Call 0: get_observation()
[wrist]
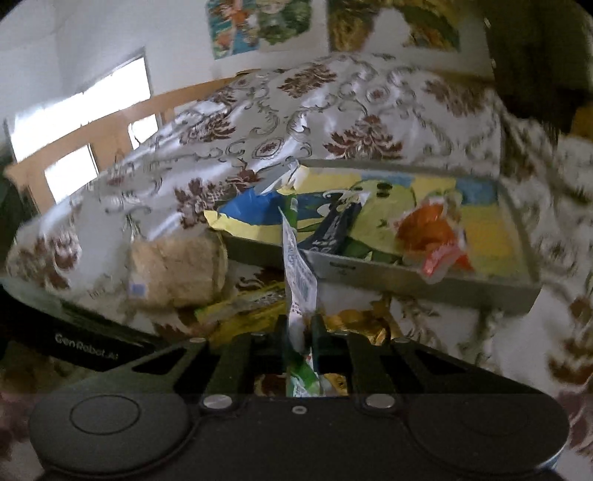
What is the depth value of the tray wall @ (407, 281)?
The tray wall @ (407, 281) sits 223 millimeters from the camera.
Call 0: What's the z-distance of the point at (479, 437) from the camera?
The distance between the lens and the point at (479, 437) is 37 millimeters.
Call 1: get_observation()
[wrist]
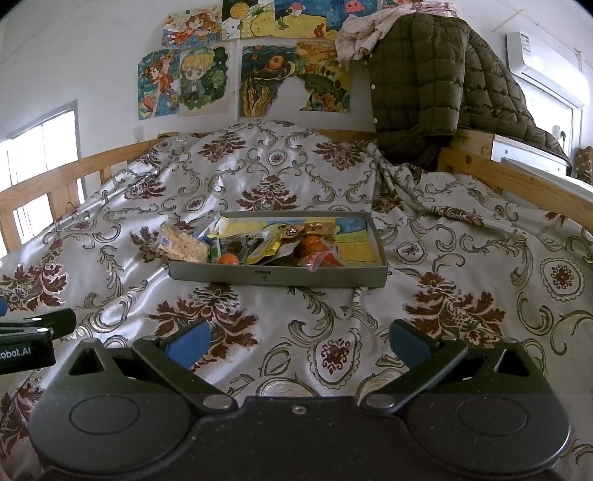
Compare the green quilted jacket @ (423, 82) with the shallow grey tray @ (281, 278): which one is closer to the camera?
Between the green quilted jacket @ (423, 82) and the shallow grey tray @ (281, 278), the lens is nearest to the shallow grey tray.
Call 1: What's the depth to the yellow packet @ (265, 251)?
Along the camera's viewing axis, the yellow packet @ (265, 251) is 439 millimeters out.
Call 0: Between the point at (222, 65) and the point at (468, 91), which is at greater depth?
Looking at the point at (222, 65) and the point at (468, 91), the one further back is the point at (222, 65).
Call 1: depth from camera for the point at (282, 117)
In camera coordinates, the point at (282, 117) has a depth of 1203 millimeters.
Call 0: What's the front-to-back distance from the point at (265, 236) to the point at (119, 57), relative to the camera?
Seen from the camera, the point at (119, 57) lies further off than the point at (265, 236) by about 775 millimeters.
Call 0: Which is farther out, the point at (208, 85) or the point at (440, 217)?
Seen from the camera, of the point at (208, 85) and the point at (440, 217) the further one is the point at (208, 85).
